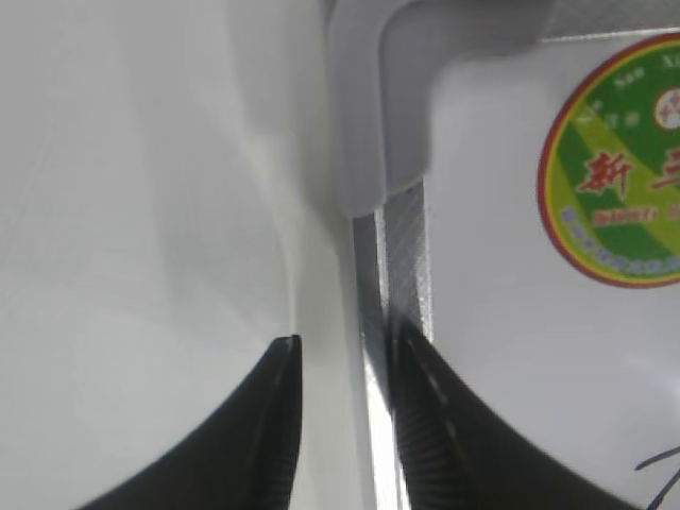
Query: the depth at the spot at column 328, row 237?
A. 11.7 centimeters
B. 25.1 centimeters
C. 36.7 centimeters
D. 17.1 centimeters
Result: A
Query: how far between the spot at column 409, row 173 and the spot at column 290, row 113
A. 2.8 centimeters
B. 1.3 centimeters
C. 0.6 centimeters
Result: A
Query: The spot at column 3, row 313 nearer to the lens than the spot at column 409, row 173?
A. Yes
B. No
Result: B
Query: What is the distance between the camera and the spot at column 69, row 361?
A. 13.4 centimeters
B. 6.8 centimeters
Result: A
Query: Depth estimate for the spot at column 239, row 86, please.
A. 10.8 centimeters
B. 6.2 centimeters
Result: A
Query: What depth does the camera see the spot at column 290, row 113 at?
A. 5.4 centimeters
B. 3.8 centimeters
C. 7.7 centimeters
D. 10.9 centimeters
Result: D
